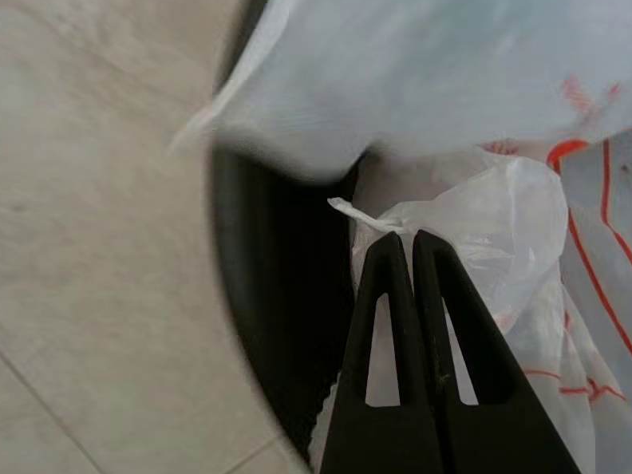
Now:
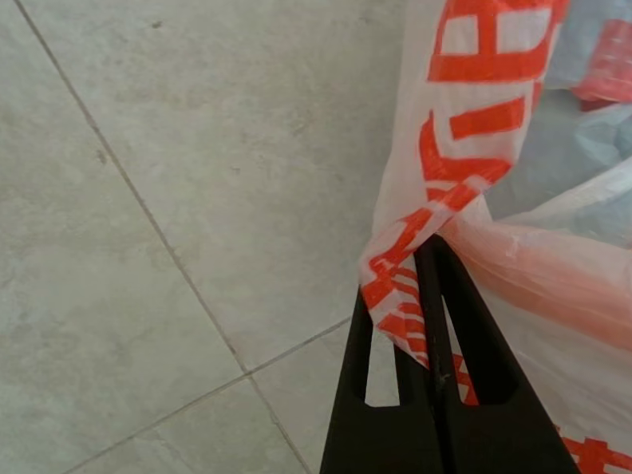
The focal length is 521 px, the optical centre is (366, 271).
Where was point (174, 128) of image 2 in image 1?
[47, 304]
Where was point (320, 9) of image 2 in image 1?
[179, 179]
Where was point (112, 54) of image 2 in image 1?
out of view
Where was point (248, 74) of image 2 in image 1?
[116, 246]
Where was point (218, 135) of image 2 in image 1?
[92, 305]
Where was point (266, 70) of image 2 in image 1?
[133, 240]
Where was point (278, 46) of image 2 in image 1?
[143, 217]
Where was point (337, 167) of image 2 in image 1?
[216, 320]
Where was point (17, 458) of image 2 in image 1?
out of view
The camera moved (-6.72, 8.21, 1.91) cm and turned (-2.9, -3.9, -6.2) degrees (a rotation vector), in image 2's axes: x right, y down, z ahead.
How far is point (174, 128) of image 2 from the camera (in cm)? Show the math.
Match in image 1: (47, 304)
Lens distortion: small
Without the rotation = (47, 304) rotated by (2.9, 3.9, 6.2) degrees = (94, 245)
Parallax in y = 245 - 128 = 117 px
Pixels from centre = 245 - 271 = -26 px
Depth = (focal length × move down - pixels from centre × move ahead) / parallax = (521 × 8.21 - (-26) × 1.91) / 117 = (4277.41 - (-49.66)) / 117 = 4327.07 / 117 = 37.0 cm
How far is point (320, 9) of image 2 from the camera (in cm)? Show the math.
Match in image 1: (179, 179)
Lens distortion: small
Without the rotation = (179, 179) rotated by (2.9, 3.9, 6.2) degrees = (228, 136)
Parallax in y = 136 - 9 = 127 px
Pixels from centre = 136 - 271 = -135 px
Depth = (focal length × move down - pixels from centre × move ahead) / parallax = (521 × 8.21 - (-135) × 1.91) / 127 = (4277.41 - (-257.85)) / 127 = 4535.26 / 127 = 35.7 cm
